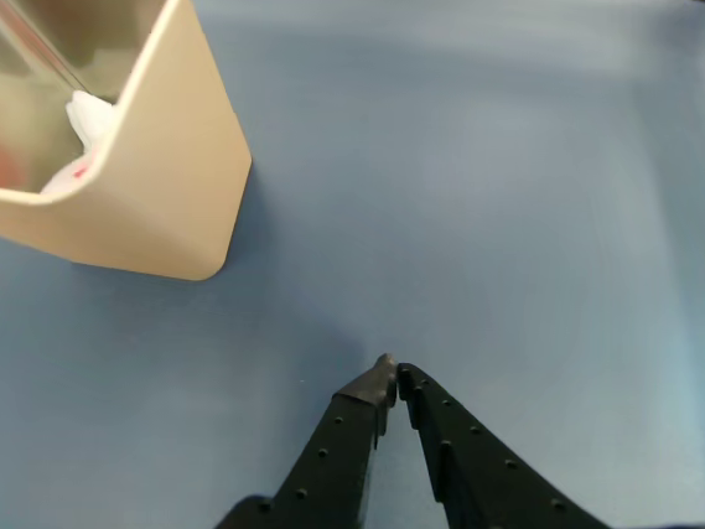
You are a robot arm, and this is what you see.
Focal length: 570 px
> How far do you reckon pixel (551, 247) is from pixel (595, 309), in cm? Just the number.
2.6
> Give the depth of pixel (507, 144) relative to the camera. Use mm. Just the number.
196
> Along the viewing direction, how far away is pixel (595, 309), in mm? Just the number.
176
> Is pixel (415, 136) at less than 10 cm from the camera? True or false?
false
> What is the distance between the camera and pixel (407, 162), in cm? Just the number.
19.2
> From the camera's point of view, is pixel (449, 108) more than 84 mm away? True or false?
true
